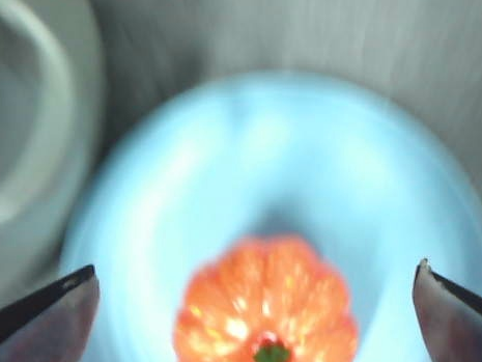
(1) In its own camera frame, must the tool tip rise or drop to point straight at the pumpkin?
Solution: down
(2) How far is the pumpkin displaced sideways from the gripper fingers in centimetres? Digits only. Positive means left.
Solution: -0.4
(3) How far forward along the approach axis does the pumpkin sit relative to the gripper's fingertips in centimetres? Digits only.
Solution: 3.7
